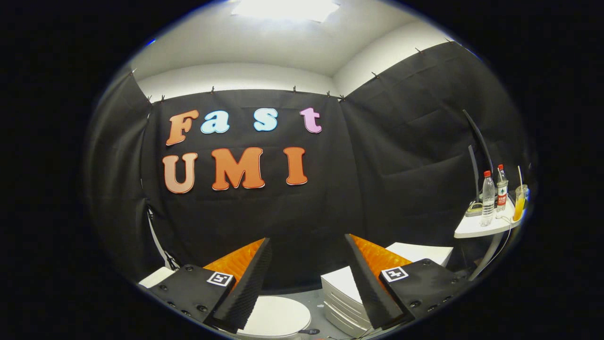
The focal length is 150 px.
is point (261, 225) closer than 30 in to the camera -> No
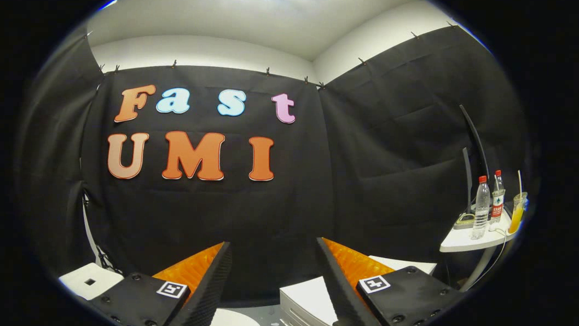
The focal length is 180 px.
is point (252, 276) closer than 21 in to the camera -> No
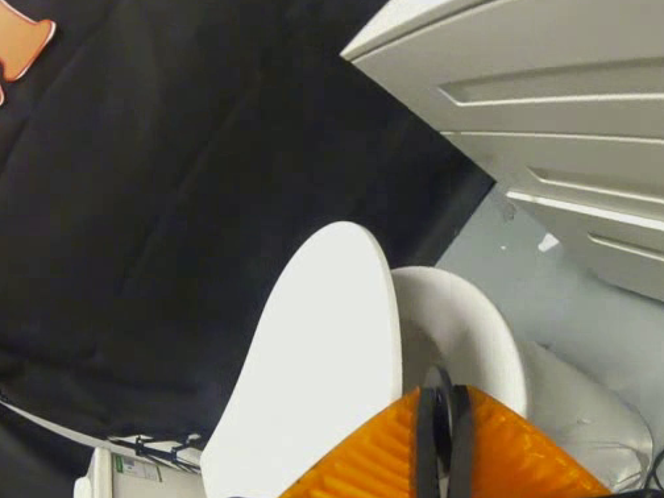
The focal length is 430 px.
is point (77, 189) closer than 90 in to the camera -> Yes
